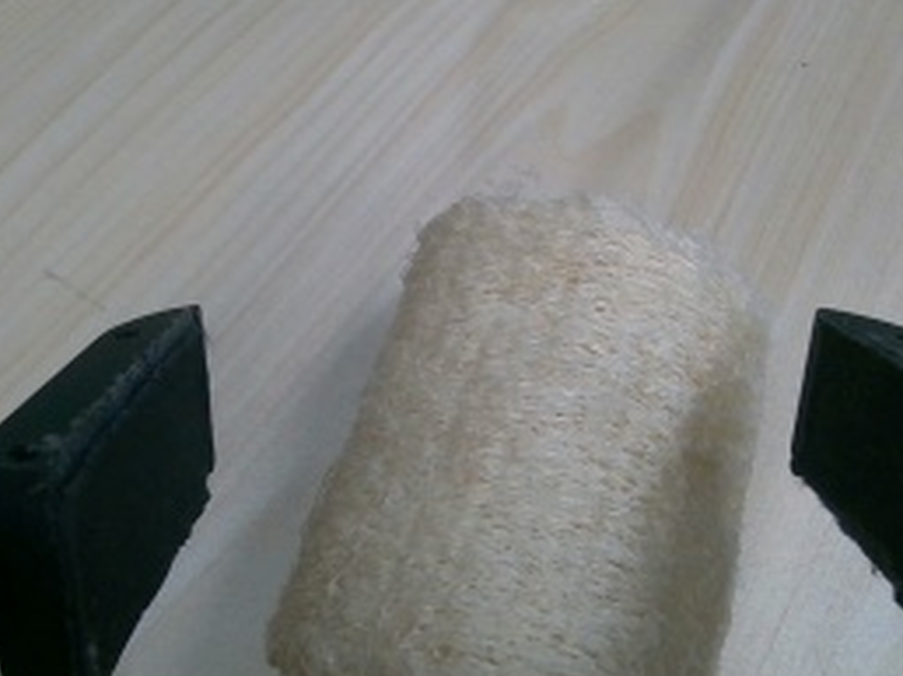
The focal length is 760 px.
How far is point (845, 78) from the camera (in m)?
0.208
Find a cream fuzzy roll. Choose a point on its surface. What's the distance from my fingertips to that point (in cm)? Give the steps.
Where the fingertips would meet: at (502, 352), depth: about 11.4 cm
Cream fuzzy roll: at (505, 590), depth: about 8.9 cm
Forward = object depth - fingertip depth = 8.9 - 11.4 = -2.5 cm
Right of the fingertips: about -0.2 cm
Down from the fingertips: about 2.6 cm
Straight-line distance = sqrt(forward^2 + right^2 + down^2) = sqrt((-2.5)^2 + (-0.2)^2 + 2.6^2) = 3.6 cm
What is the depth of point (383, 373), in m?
0.117
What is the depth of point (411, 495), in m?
0.099
